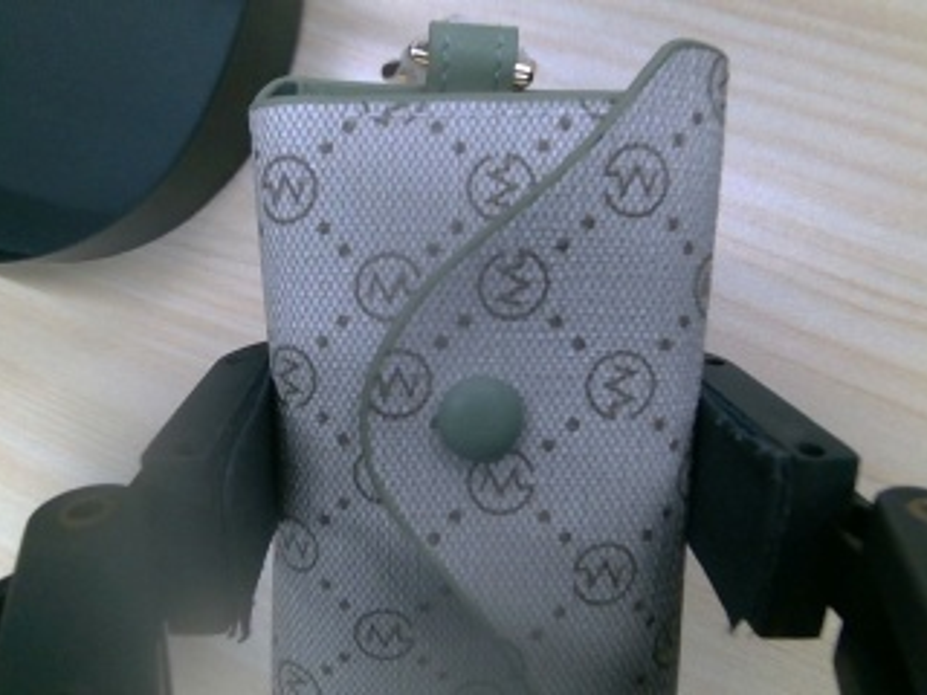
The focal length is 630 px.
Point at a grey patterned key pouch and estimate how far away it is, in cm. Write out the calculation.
Position in the image: (491, 392)
Edge pixels: (273, 359), (702, 359)
Apparent size = 702 - 273 = 429 px
True size ≈ 5.1 cm
Depth = focal length * true size / apparent size = 630 * 5.1 / 429 = 7.5 cm
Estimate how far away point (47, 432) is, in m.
0.191
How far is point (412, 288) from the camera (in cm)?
7.1
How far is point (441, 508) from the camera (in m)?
0.076
